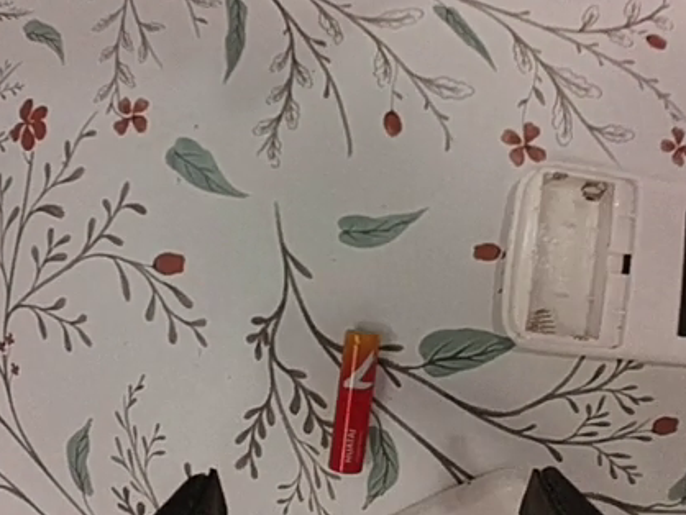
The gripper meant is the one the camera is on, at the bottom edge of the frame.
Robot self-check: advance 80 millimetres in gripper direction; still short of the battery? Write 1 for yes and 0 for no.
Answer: 0
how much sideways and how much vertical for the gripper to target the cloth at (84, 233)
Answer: left by 98 millimetres, up by 7 millimetres
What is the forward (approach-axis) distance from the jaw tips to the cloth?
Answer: 96 millimetres
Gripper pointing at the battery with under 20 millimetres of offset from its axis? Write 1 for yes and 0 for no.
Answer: 0
